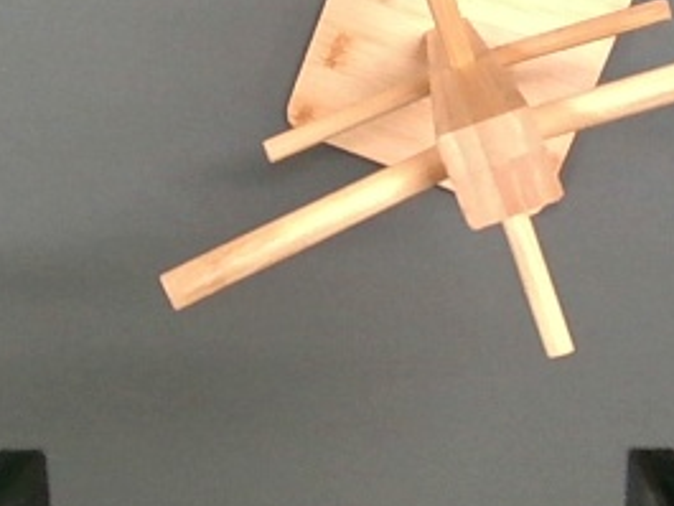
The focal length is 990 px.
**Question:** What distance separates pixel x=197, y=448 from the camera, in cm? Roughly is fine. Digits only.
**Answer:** 65

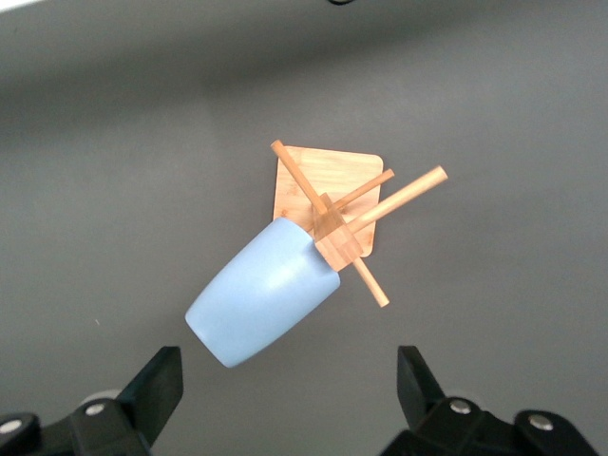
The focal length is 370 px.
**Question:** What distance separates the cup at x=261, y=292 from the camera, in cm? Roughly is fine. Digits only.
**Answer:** 27

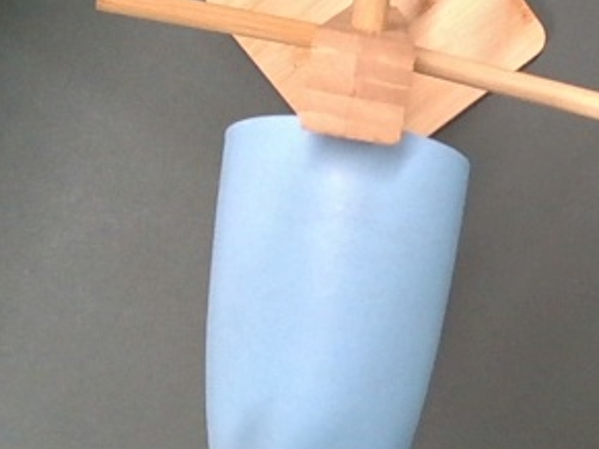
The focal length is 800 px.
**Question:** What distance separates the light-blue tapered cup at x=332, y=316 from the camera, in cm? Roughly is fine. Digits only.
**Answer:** 22

